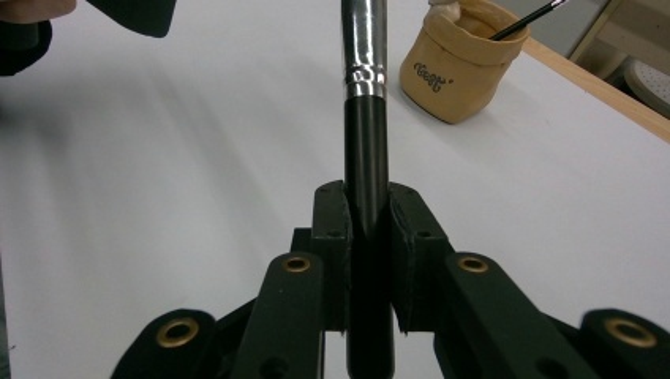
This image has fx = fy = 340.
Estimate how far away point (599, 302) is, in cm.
20.9
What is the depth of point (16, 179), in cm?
20.8
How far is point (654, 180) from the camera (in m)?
0.288
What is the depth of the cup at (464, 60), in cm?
27.1
